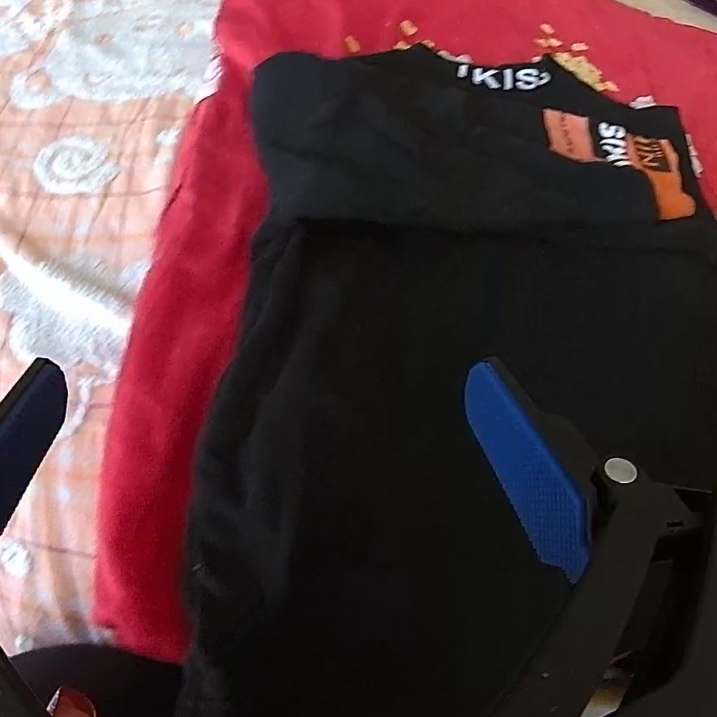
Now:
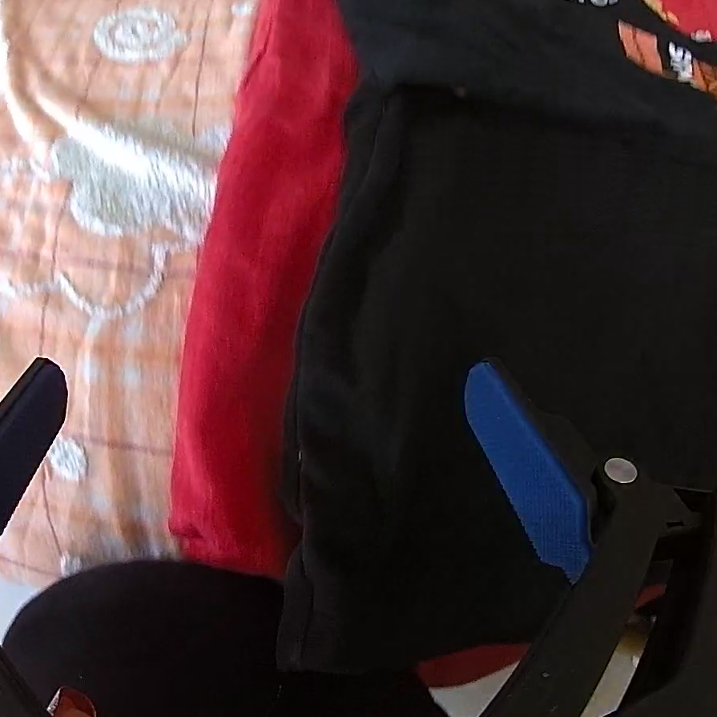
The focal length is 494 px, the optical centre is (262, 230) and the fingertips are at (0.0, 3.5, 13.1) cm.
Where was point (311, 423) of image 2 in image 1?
[205, 538]
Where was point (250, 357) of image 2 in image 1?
[154, 484]
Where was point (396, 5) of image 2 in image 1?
[302, 133]
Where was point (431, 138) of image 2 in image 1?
[330, 270]
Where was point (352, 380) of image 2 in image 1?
[241, 504]
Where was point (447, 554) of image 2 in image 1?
[332, 649]
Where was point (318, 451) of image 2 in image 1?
[211, 561]
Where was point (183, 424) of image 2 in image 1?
[100, 538]
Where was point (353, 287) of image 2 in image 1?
[241, 425]
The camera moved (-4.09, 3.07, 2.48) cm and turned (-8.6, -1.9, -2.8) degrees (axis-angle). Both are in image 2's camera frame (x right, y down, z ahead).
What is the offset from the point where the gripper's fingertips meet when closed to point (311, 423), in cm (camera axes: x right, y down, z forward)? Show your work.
In image 1: (205, 538)
Lens distortion: too large to triangulate
Depth by eye ≈ 17.0 cm
Right of the camera ≈ 1.8 cm
Down from the camera ≈ 7.1 cm
From the fingertips = (right, down, depth) - fingertips = (1.8, 7.1, 17.0) - (0.0, 3.5, 13.1) = (1.8, 3.6, 3.9) cm
Between the fingers? no
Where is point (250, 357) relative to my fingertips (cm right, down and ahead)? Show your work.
In image 1: (154, 484)
Lens distortion: too large to triangulate
Depth by eye ≈ 18.6 cm
Right of the camera = (x - centre x) · depth / focal length = (250 - 262) · 18.6 / 494 = -0.5 cm
Down from the camera = (y - centre y) · depth / focal length = (357 - 230) · 18.6 / 494 = 4.8 cm
From the fingertips = (right, down, depth) - fingertips = (-0.5, 4.8, 18.6) - (0.0, 3.5, 13.1) = (-0.5, 1.3, 5.5) cm
Between the fingers? no
